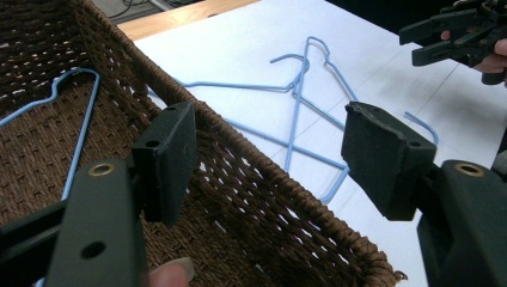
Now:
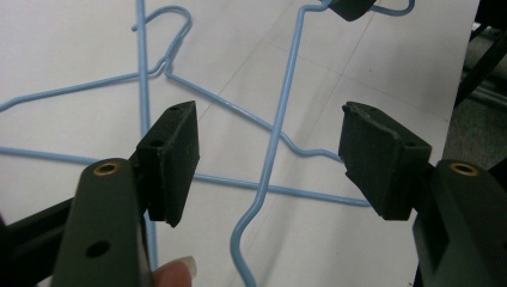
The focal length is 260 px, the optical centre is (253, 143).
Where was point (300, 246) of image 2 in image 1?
[377, 212]
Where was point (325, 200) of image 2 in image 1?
hidden
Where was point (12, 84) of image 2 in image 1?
[196, 74]
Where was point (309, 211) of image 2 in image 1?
hidden
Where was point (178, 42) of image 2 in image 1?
[300, 76]
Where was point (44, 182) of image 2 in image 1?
hidden
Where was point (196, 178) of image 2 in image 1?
[310, 155]
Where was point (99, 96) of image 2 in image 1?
[249, 94]
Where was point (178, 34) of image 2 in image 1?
[301, 71]
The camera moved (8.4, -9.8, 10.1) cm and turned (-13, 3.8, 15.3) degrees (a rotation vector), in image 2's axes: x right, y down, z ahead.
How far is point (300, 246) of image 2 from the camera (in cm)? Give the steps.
In image 1: (377, 212)
Lens distortion: small
With the camera's turn undone = (377, 212) rotated by (13, -3.8, -15.3) degrees = (360, 120)
Shift in y = 120 - 246 = -126 px
Pixels from centre = 120 - 143 = -23 px
Depth = (focal length * move down - pixels from centre * move ahead) / shift = (260 * (-9.8) - (-23) * 10.1) / (-126) = (-2548 - (-232.3)) / (-126) = -2315.7 / (-126) = 18.4 cm
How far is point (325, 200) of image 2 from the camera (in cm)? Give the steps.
In image 1: hidden, so can't triangulate
Depth ≈ 20.0 cm
